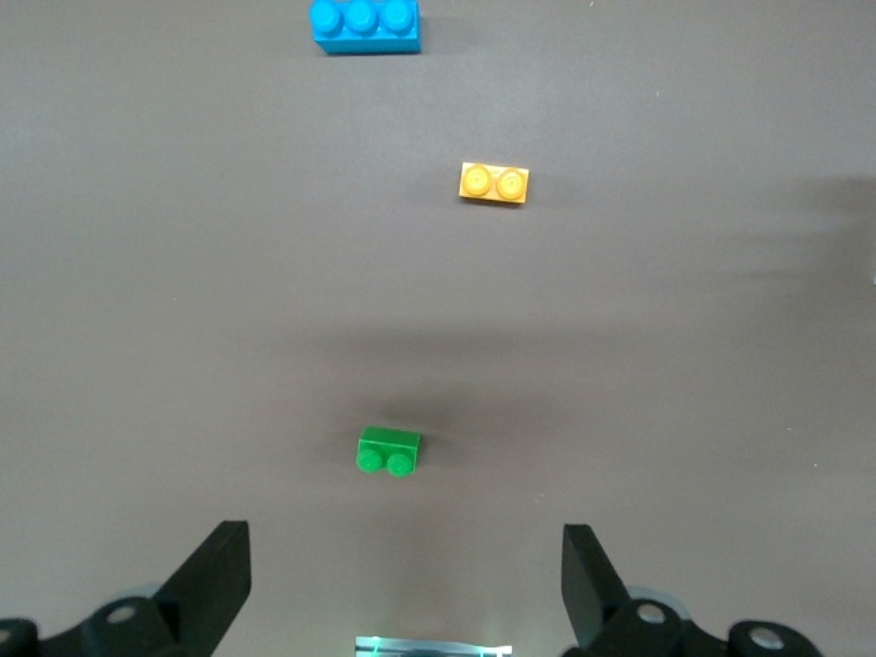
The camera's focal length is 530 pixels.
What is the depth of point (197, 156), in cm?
54.0
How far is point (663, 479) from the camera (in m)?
0.596
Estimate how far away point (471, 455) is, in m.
0.602
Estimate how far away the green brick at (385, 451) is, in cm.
57.4
